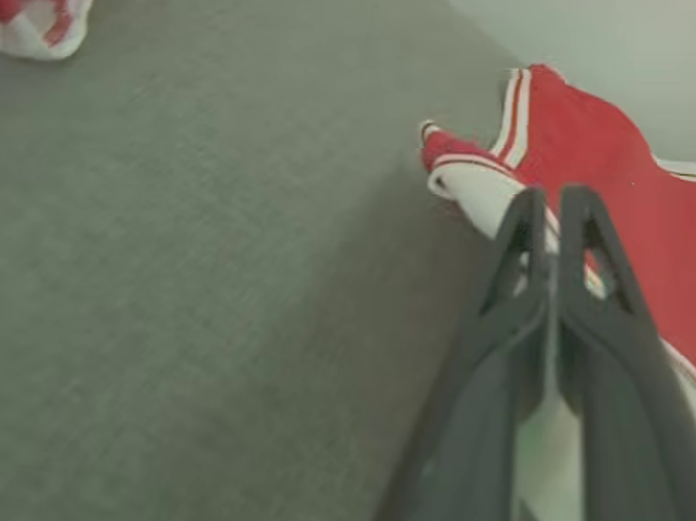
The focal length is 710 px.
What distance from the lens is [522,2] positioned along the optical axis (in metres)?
0.535

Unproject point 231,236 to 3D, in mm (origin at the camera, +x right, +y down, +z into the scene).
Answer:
(-35, -8, 238)

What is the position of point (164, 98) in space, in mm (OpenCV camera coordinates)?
(-61, -57, 260)

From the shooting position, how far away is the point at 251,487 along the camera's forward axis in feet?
0.655

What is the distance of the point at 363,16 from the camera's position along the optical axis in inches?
13.72

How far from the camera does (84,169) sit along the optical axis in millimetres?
232

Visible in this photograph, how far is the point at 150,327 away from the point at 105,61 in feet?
0.334

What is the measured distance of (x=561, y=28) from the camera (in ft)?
1.752

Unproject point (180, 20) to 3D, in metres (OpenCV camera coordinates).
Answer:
(-0.063, -0.093, 0.286)

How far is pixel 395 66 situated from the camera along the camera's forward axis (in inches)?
13.08

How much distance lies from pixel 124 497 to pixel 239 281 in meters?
0.067

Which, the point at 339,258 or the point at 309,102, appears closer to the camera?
the point at 339,258

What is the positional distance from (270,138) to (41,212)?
0.079 metres

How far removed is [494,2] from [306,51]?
0.297 meters

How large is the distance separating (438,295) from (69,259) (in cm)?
11.4

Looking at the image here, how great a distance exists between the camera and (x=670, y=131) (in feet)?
1.783

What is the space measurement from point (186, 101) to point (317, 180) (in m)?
0.052

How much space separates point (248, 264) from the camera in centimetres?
23.4

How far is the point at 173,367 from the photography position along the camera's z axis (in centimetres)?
20.9
